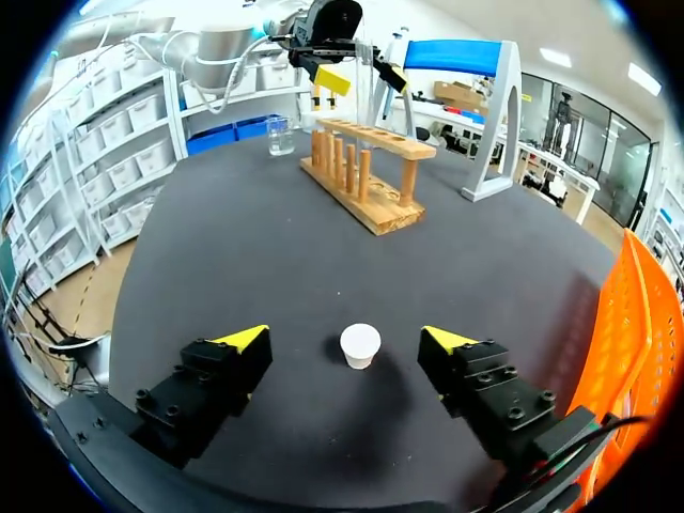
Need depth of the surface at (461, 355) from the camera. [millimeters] 68
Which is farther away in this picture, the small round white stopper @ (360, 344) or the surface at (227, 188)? surface at (227, 188)
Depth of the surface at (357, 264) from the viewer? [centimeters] 19.5
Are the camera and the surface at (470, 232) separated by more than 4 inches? yes
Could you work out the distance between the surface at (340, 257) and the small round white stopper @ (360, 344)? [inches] 4.0
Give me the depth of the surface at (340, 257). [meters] 0.203
